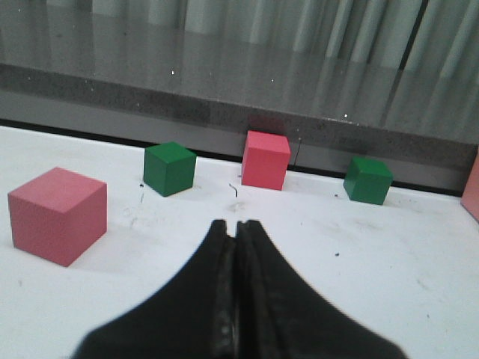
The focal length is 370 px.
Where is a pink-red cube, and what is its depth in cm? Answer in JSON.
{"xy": [58, 209], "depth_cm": 31.4}
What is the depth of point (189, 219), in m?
0.431
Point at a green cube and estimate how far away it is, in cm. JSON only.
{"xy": [168, 164], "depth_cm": 44.3}
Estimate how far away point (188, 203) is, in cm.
46.0
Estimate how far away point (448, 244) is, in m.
0.475
